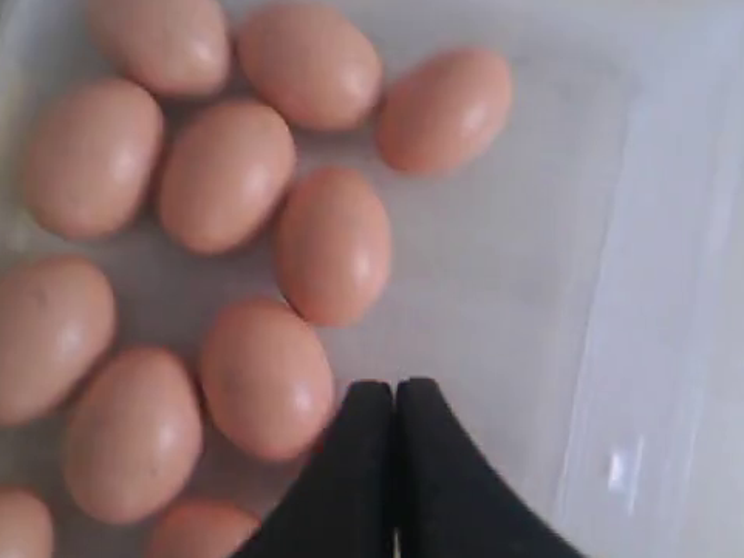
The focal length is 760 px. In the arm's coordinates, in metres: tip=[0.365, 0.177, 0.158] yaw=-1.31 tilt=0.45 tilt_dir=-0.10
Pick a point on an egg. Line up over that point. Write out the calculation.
Egg: at (265, 379)
Spot straight below the gripper: (312, 352)
Error right in the picture ≈ -0.014 m
Error up in the picture ≈ -0.008 m
Picture right, in the arm's axes = (cos(yaw), sin(yaw)) = (cos(-1.31), sin(-1.31)) = (0.258, -0.966)
Picture up, in the arm's axes = (-sin(yaw), cos(yaw)) = (0.966, 0.258)
Move = error right × picture right + error up × picture up = -0.014 × (0.258, -0.966) + (-0.008) × (0.966, 0.258) = (-0.011, 0.011) m
Target = tip + move = (0.365, 0.177) + (-0.011, 0.011) = (0.354, 0.188) m
Distance to move = √((-0.011)² + 0.011²) = 0.016 m
Lined up before the move (within 0.02 m)? 0.016 < 0.02, so yes
